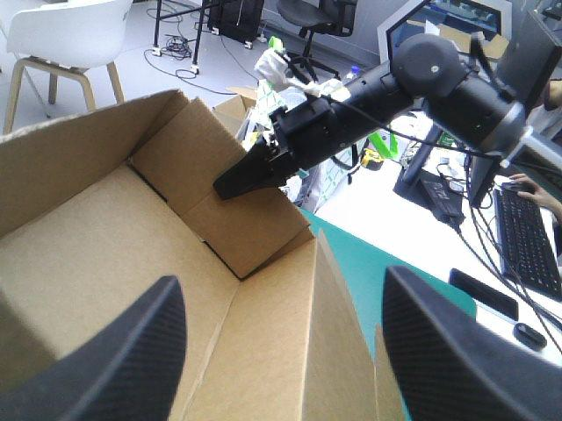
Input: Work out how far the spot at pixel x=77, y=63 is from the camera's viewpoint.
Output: 185.5 cm
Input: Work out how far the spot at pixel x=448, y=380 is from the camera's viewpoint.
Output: 7.9 cm
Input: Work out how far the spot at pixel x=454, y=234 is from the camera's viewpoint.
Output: 111.1 cm
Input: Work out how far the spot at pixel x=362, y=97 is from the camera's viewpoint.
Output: 44.4 cm
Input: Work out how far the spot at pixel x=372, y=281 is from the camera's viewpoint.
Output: 79.9 cm
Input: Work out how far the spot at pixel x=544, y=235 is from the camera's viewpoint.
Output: 109.9 cm
